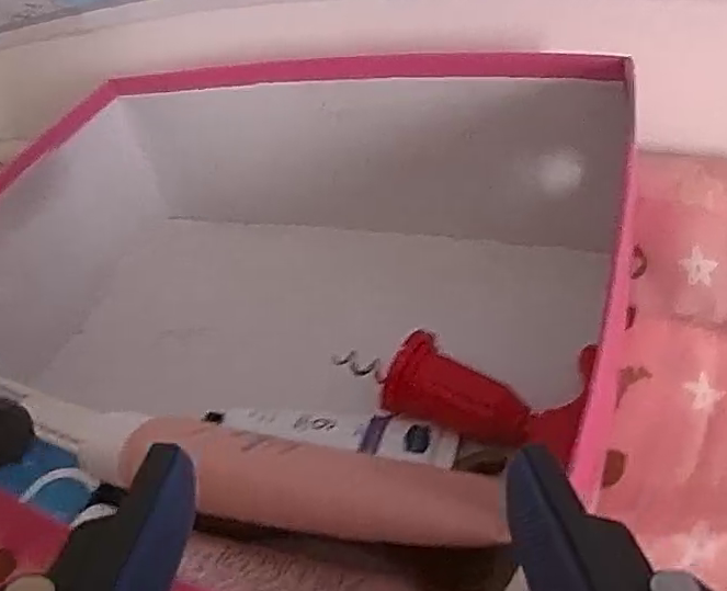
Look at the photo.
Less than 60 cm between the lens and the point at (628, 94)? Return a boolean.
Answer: true
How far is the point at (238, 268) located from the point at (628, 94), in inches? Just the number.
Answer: 9
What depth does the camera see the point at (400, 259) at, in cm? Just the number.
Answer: 35
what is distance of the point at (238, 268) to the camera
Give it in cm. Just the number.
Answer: 38
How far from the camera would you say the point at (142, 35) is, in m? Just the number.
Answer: 0.39
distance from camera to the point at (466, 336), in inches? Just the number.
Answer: 12
